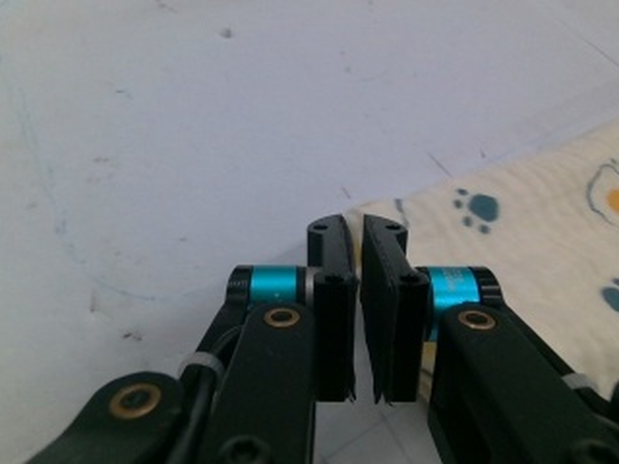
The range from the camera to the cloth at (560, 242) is 5.0 inches.
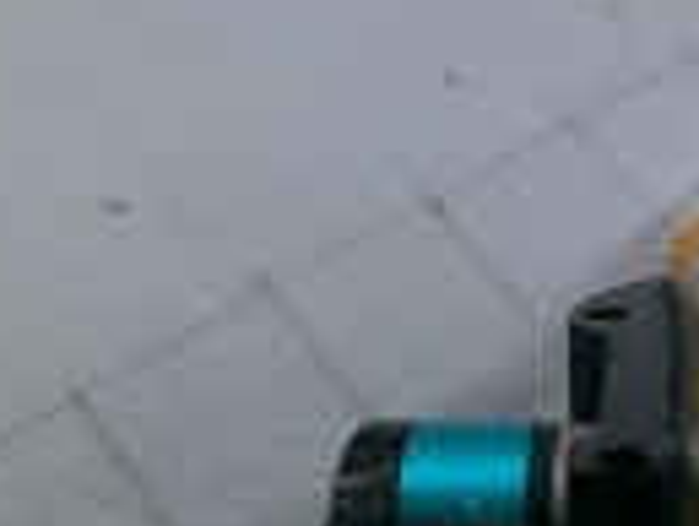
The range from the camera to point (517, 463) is 3.1 inches.
